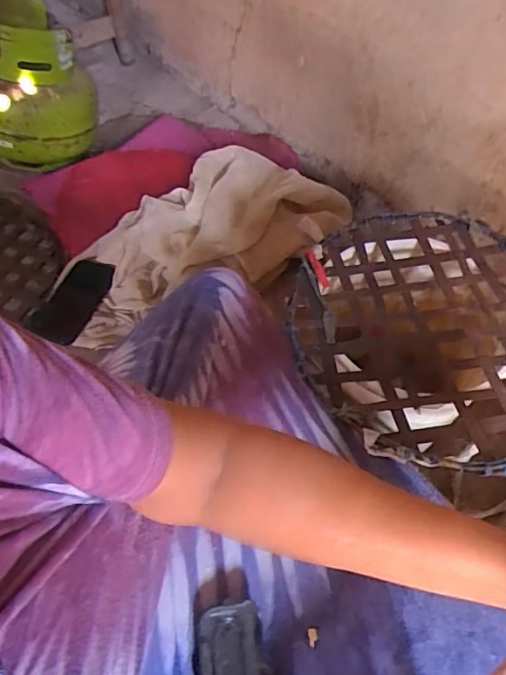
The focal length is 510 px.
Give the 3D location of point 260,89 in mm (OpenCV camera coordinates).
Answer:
(18, -581, 1170)

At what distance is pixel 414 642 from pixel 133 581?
0.785 ft

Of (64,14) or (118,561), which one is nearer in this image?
(118,561)

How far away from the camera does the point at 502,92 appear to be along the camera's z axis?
27.66 inches

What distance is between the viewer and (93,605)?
34.4 cm

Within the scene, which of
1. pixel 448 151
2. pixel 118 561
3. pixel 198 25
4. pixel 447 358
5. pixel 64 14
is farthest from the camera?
pixel 64 14

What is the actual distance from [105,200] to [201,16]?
22.12 inches

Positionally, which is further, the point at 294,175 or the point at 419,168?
the point at 294,175

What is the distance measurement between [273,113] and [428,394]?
86.4cm

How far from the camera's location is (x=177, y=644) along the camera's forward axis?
1.416 feet

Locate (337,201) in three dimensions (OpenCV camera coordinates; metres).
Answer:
(0.164, -0.266, 0.977)

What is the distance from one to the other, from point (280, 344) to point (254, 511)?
30.1 centimetres

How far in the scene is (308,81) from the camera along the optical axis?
3.365 feet

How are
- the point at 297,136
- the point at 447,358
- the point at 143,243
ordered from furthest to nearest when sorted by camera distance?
1. the point at 297,136
2. the point at 143,243
3. the point at 447,358

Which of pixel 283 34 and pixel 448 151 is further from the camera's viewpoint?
pixel 283 34

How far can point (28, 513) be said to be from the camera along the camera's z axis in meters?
0.297

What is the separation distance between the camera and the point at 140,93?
1487 mm

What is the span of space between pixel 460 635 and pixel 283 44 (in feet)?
3.431

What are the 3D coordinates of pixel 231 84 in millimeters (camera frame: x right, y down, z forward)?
(-53, -638, 1260)

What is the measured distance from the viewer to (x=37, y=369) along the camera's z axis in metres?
0.284

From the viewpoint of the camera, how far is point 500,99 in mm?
714

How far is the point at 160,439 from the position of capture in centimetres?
33.9

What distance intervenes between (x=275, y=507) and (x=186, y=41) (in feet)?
4.422
